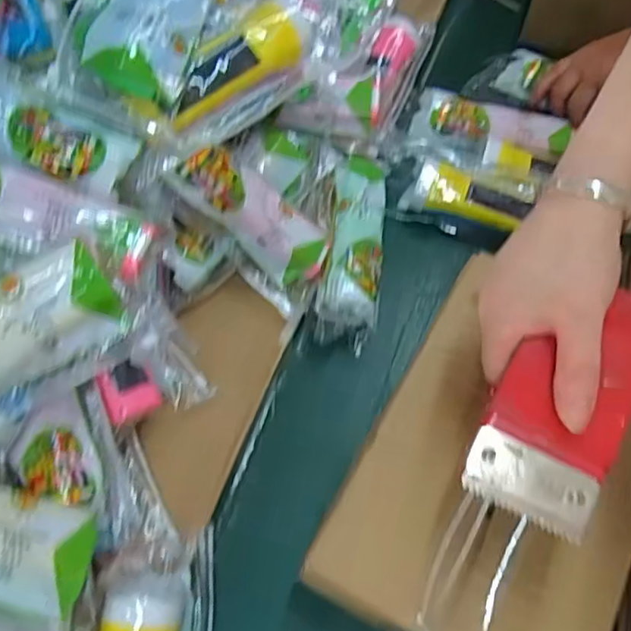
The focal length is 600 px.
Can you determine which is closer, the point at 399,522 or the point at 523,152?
the point at 399,522

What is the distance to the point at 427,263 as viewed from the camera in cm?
61.0

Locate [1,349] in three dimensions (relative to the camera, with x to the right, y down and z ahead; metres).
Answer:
(-0.183, 0.020, 0.349)

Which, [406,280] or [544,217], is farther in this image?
[406,280]

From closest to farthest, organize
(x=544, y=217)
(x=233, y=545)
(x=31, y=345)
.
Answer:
(x=544, y=217), (x=31, y=345), (x=233, y=545)

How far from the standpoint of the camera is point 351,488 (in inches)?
14.74

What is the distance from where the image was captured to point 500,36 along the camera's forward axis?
2.508ft

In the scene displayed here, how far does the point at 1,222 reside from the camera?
384mm

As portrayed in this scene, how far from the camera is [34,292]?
1.174ft

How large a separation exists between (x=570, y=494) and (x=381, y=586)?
124 millimetres

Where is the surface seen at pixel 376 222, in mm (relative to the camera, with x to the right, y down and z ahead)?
(57, -87, 557)

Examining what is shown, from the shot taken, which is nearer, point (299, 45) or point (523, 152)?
point (299, 45)

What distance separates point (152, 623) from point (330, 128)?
438 mm

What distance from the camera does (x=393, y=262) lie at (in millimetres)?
613

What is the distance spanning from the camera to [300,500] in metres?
0.499

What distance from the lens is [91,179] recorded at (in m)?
0.408

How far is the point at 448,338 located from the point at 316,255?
157 mm

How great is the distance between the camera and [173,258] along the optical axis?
0.505 metres

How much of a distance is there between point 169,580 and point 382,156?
420 millimetres

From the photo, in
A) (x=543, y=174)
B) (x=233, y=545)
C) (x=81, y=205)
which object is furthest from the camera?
(x=543, y=174)

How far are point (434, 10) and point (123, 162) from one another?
1.786 feet

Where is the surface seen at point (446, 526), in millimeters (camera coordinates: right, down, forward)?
(81, 131, 368)

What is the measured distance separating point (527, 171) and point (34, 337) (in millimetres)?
480
